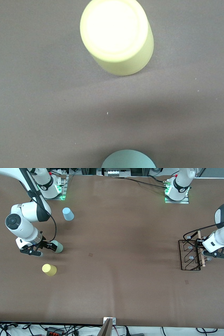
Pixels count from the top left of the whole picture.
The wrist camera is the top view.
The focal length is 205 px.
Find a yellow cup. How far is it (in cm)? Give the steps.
Position in the image: (116, 30)
Edge pixels: (85, 46), (148, 21)
Size in the image = √((148 − 85)² + (46 − 21)²) = 68 px
Physical size ≈ 5.6 cm
Distance = focal length × physical size ÷ size in the image = 205 × 5.6 ÷ 68 = 16.9 cm
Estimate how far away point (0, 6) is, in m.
0.25
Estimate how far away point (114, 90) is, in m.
0.25
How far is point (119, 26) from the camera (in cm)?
16.3
